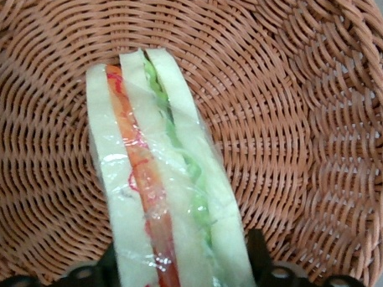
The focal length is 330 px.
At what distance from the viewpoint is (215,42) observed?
19.5 cm

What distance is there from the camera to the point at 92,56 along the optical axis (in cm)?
20.0

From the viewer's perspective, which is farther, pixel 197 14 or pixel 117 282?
pixel 197 14

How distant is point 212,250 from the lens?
130 mm

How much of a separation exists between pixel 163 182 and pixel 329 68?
0.368 feet

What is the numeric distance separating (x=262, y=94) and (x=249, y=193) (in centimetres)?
6.3

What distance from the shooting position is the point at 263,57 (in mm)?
194

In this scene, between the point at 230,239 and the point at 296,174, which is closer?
the point at 230,239

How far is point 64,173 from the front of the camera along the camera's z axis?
0.210 metres

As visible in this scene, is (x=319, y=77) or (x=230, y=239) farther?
(x=319, y=77)

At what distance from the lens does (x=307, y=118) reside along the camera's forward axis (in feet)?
0.661

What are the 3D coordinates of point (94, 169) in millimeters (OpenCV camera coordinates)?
(-61, 16, 210)

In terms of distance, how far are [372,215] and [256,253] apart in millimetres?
73

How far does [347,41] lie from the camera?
0.514 ft

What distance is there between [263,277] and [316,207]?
10.0cm

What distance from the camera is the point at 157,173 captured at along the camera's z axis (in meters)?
0.136

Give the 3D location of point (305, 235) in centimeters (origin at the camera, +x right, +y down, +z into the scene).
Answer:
(7.1, 5.8, 19.8)

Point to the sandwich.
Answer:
(168, 212)
